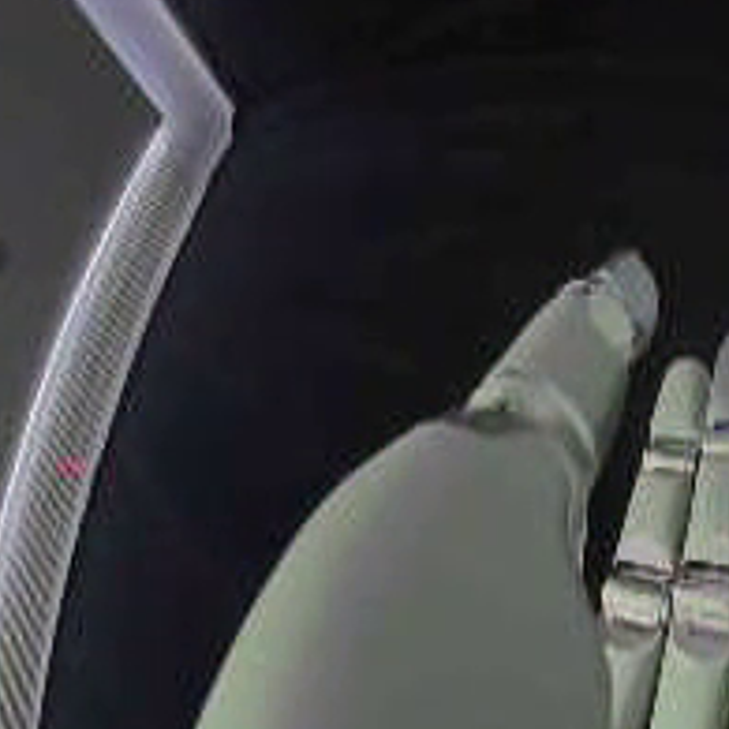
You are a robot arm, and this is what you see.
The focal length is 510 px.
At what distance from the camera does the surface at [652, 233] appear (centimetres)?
Roughly 65.8 centimetres from the viewpoint.

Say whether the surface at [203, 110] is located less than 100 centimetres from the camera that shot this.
No.

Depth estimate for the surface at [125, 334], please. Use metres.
I'd say 1.502 metres.

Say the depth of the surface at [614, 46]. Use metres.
Roughly 0.878 metres.

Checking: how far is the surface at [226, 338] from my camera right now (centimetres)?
The surface at [226, 338] sits about 121.6 centimetres away.

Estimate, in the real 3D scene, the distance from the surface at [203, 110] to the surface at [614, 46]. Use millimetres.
The distance is about 1304 millimetres.

